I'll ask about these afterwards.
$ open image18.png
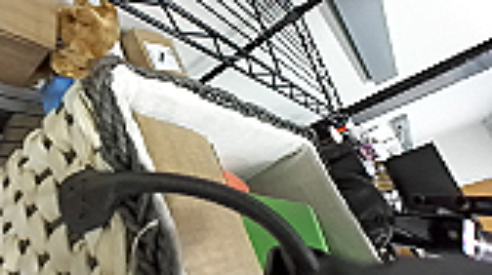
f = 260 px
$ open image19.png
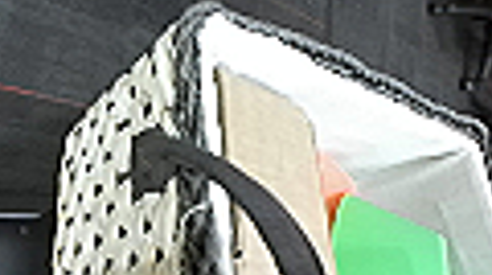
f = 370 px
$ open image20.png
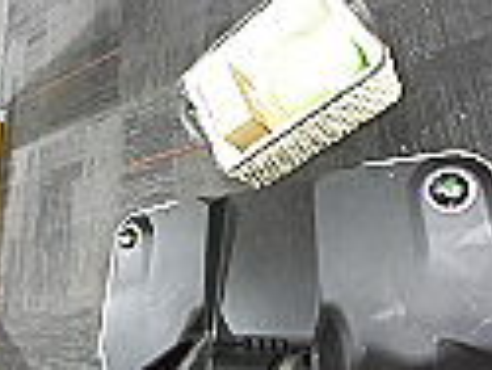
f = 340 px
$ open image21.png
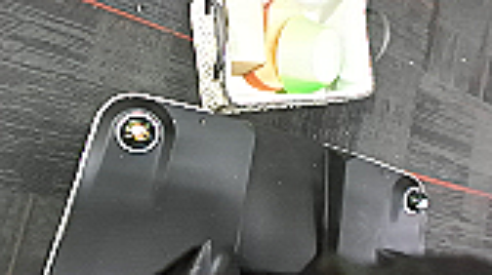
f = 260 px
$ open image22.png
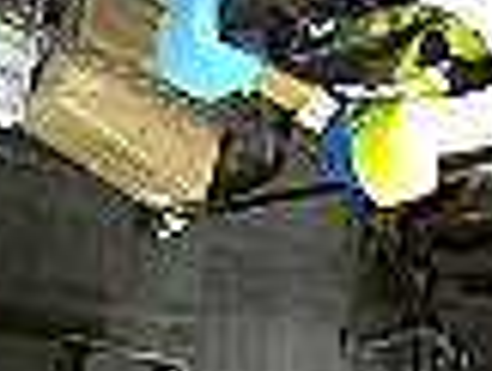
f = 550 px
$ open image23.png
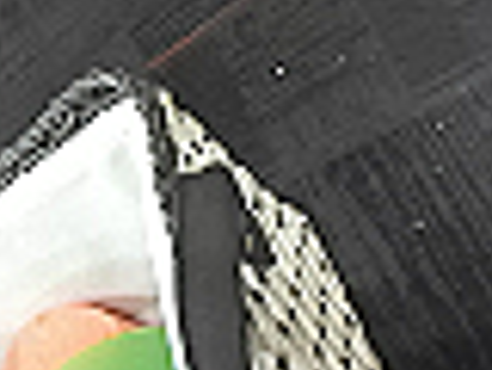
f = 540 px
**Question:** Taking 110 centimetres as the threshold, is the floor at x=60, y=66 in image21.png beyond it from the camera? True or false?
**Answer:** False.

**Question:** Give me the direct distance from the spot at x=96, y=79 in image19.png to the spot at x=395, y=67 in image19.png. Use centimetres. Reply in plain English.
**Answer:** Straight-line distance, the spot at x=96, y=79 in image19.png to the spot at x=395, y=67 in image19.png: 116.0 centimetres.

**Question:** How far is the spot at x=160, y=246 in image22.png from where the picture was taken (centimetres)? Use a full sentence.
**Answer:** The spot at x=160, y=246 in image22.png appears at a camera distance of 119.4 centimetres.

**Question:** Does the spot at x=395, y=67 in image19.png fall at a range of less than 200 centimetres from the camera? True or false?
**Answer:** True.

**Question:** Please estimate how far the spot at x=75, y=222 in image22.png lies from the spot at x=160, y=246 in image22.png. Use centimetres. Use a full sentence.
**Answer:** The segment joining the spot at x=75, y=222 in image22.png and the spot at x=160, y=246 in image22.png has a length of 21.6 centimetres.

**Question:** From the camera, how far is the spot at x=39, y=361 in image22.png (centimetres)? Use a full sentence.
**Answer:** In camera coordinates, the spot at x=39, y=361 in image22.png has a depth of 80.9 centimetres.

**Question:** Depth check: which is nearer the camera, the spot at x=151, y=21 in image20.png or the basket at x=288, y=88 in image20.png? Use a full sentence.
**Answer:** When the spot at x=151, y=21 in image20.png and the basket at x=288, y=88 in image20.png are compared by distance to the camera, the closer is the basket at x=288, y=88 in image20.png.

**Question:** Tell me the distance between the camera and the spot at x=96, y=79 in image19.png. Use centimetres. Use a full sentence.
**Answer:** The camera's distance to the spot at x=96, y=79 in image19.png comes out to 76.0 centimetres.

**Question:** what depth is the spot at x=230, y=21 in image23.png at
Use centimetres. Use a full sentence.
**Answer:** Relative to the camera, the spot at x=230, y=21 in image23.png sits at a depth of 71.5 centimetres.

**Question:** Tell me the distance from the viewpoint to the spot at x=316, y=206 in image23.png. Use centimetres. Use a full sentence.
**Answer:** The camera is separated from the spot at x=316, y=206 in image23.png by 64.0 centimetres.

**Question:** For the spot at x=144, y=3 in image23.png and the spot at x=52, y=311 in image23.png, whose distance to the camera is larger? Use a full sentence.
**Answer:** Seen from the camera, of the spot at x=144, y=3 in image23.png and the spot at x=52, y=311 in image23.png the further one is the spot at x=144, y=3 in image23.png.

